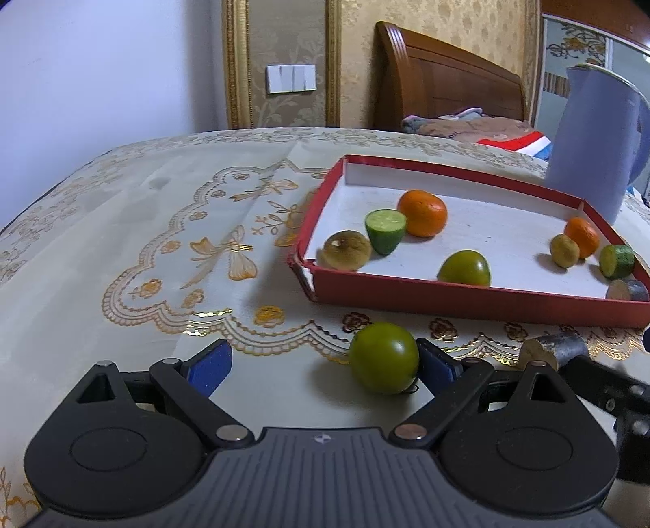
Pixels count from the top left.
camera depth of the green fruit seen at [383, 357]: 0.12 m
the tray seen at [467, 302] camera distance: 0.16 m
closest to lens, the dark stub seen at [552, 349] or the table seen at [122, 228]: The dark stub
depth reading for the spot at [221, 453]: 0.05 m
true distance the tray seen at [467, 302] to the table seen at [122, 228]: 0.32 m
